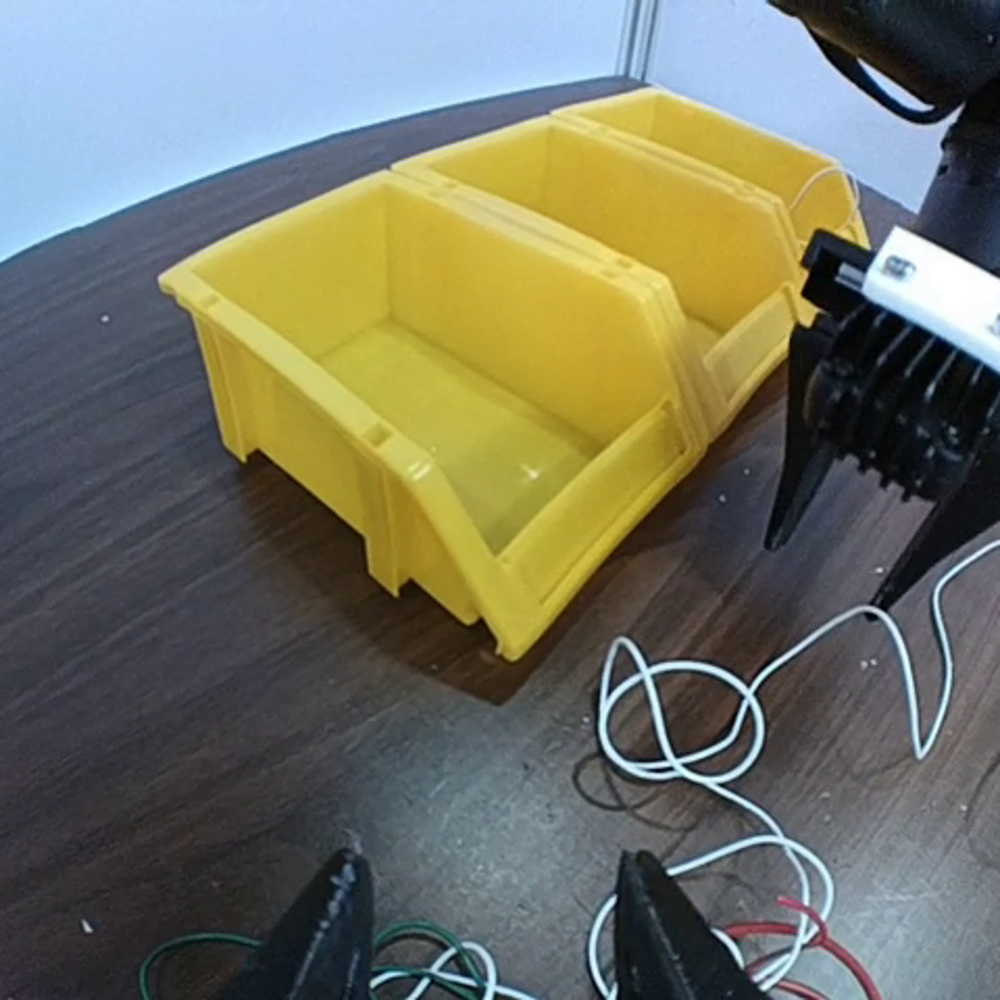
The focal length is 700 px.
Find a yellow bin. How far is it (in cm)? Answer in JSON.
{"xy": [465, 380], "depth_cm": 31.1}
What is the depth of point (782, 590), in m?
0.256
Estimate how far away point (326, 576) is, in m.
0.248
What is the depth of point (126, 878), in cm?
17.6
